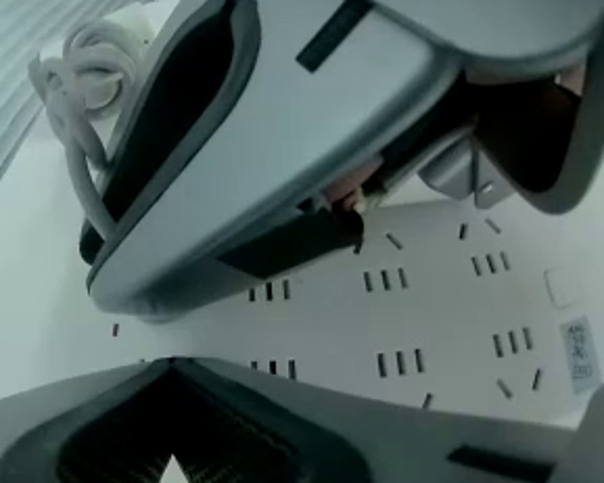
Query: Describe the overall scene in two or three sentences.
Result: Pale grey gripper parts with dark openings fill much of the close-up, tilted view. Behind them is a white panel with groups of dark slots that look like power sockets, and a small label with handwritten-looking marks. A pale cable is bundled up near the top left corner.
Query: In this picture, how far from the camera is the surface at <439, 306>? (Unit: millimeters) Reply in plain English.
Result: 142 millimetres from the camera.
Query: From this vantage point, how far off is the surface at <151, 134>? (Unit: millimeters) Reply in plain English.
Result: Maybe 99 millimetres.
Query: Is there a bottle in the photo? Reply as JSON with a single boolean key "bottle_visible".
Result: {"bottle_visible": false}
